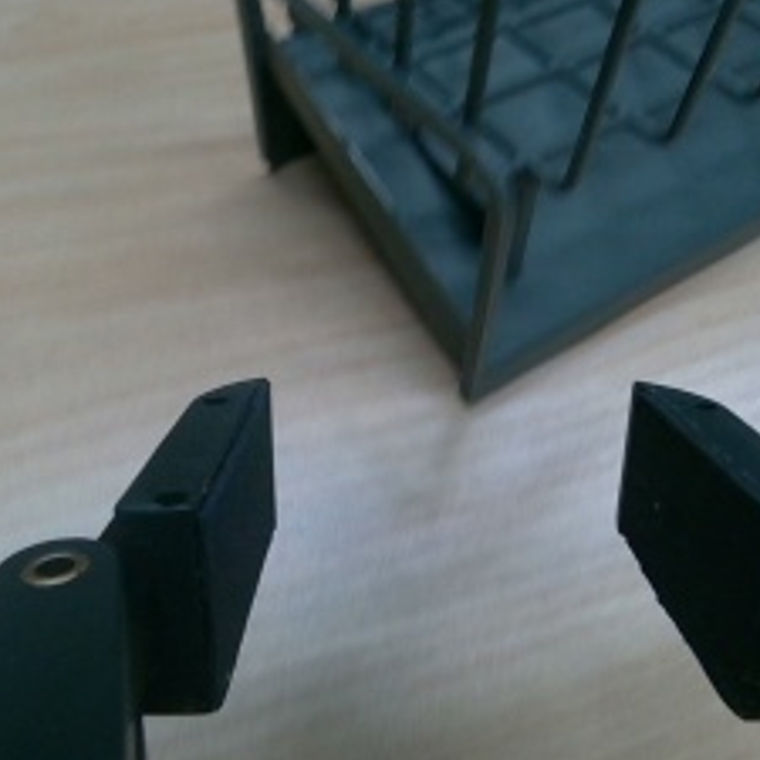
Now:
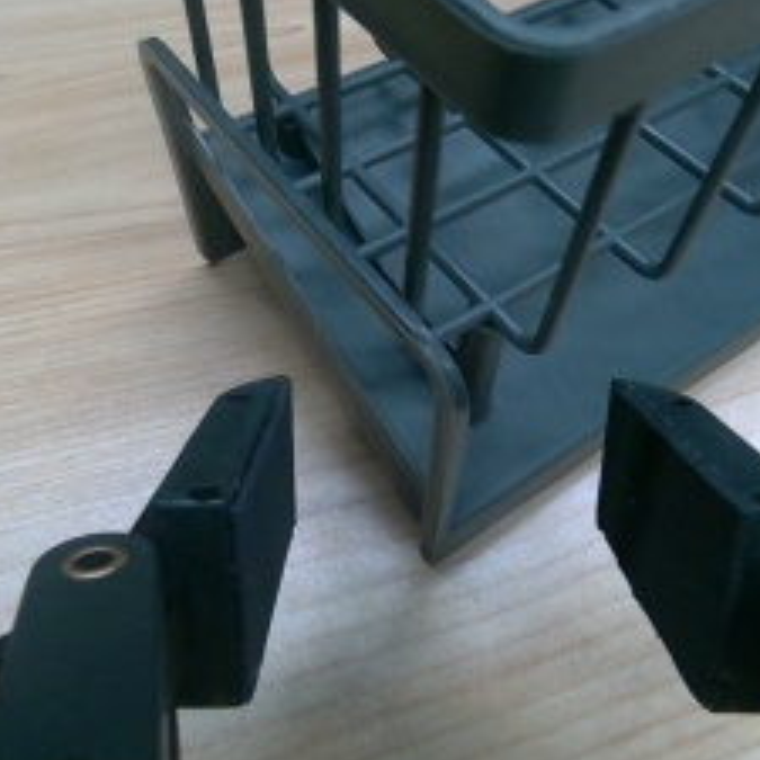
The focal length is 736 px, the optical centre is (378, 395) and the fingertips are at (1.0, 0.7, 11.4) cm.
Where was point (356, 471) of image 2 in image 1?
[402, 334]
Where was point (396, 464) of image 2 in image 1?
[442, 314]
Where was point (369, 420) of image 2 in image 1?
[419, 278]
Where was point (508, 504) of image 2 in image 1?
[539, 354]
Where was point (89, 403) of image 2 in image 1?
[163, 279]
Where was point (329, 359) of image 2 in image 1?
[379, 239]
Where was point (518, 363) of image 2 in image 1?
[546, 230]
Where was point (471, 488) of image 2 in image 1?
[506, 334]
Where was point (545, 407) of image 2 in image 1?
[570, 272]
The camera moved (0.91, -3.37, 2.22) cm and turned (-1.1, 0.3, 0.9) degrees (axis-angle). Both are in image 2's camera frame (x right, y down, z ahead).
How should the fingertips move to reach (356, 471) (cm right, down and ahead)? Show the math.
Match in image 1: (402, 334)
Lens distortion: small
With the camera's turn undone = (402, 334) rotated by (1.1, -0.3, -0.9) degrees = (397, 319)
Shift in y = 319 − 471 = -152 px
Pixels from centre = 319 − 395 = -76 px
Depth = (focal length × move down − pixels from centre × move ahead) ÷ shift = (736 × (-3.37) − (-76) × 2.22) ÷ (-152) = (-2480.32 − (-168.72)) ÷ (-152) = -2311.6 ÷ (-152) = 15.2 cm
Right of the camera = (x − centre x) × depth ÷ focal length = (356 − 378) × 15.2 ÷ 736 = -0.5 cm
Down from the camera = (y − centre y) × depth ÷ focal length = (471 − 395) × 15.2 ÷ 736 = 1.6 cm
From the fingertips = (right, down, depth) − fingertips = (-0.5, 1.6, 15.2) − (1.0, 0.7, 11.4) = (-1.5, 0.9, 3.8) cm
Between the fingers? no
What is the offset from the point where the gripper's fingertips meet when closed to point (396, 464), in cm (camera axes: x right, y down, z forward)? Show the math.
Match in image 1: (442, 314)
Lens distortion: small
With the camera's turn undone = (442, 314) rotated by (1.1, -0.3, -0.9) degrees = (437, 299)
Shift in y = 299 − 464 = -165 px
Pixels from centre = 299 − 395 = -96 px
Depth = (focal length × move down − pixels from centre × move ahead) ÷ shift = (736 × (-3.37) − (-96) × 2.22) ÷ (-165) = (-2480.32 − (-213.12)) ÷ (-165) = -2267.2 ÷ (-165) = 13.7 cm
Right of the camera = (x − centre x) × depth ÷ focal length = (396 − 378) × 13.7 ÷ 736 = 0.3 cm
Down from the camera = (y − centre y) × depth ÷ focal length = (464 − 395) × 13.7 ÷ 736 = 1.3 cm
From the fingertips = (right, down, depth) − fingertips = (0.3, 1.3, 13.7) − (1.0, 0.7, 11.4) = (-0.7, 0.6, 2.3) cm
Between the fingers? no
